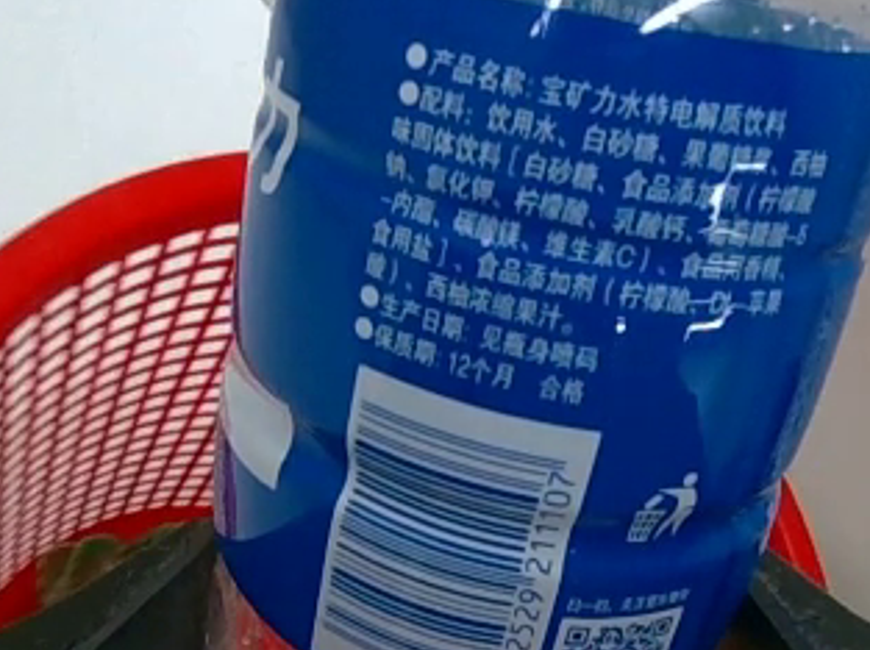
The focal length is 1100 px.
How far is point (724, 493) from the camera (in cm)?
10.3
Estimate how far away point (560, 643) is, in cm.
10.6
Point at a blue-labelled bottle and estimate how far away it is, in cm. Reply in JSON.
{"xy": [585, 118], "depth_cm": 8.3}
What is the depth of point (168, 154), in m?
0.499
